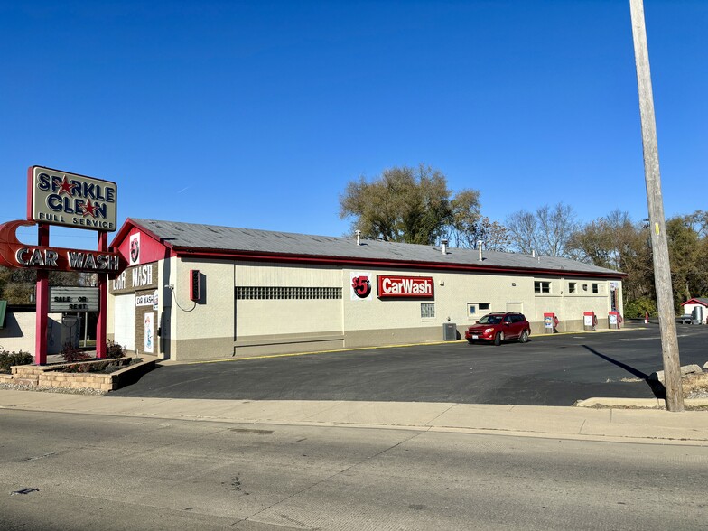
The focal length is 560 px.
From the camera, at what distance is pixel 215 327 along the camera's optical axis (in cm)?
2275

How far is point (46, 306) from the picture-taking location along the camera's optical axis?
1836 cm

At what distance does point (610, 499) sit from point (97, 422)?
413 inches

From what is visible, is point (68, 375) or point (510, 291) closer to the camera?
point (68, 375)

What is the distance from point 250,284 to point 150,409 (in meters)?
10.6

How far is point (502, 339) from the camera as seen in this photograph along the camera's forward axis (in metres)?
27.9

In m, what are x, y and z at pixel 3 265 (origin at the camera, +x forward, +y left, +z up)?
(17.91, 11.31, 0.01)

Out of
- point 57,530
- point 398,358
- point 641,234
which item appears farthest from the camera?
point 641,234

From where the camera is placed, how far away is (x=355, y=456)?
8.27 meters

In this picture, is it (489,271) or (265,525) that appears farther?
(489,271)

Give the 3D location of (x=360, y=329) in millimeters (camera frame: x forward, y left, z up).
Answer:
(27859, -340, -3192)

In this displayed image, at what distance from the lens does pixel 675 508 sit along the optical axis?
557cm

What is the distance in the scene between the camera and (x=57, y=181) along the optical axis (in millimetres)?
18609

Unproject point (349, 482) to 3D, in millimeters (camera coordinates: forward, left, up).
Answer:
(6848, 61, -2676)

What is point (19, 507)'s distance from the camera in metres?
6.09

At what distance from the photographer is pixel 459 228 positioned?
65875 mm

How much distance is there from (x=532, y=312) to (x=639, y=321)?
2560cm

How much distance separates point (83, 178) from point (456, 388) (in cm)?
1464

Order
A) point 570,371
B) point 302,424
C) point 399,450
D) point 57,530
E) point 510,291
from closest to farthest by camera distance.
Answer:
point 57,530
point 399,450
point 302,424
point 570,371
point 510,291

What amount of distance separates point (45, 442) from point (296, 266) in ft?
53.6

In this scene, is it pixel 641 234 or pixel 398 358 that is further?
pixel 641 234

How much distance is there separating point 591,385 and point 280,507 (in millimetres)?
9661

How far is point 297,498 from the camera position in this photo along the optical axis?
622cm
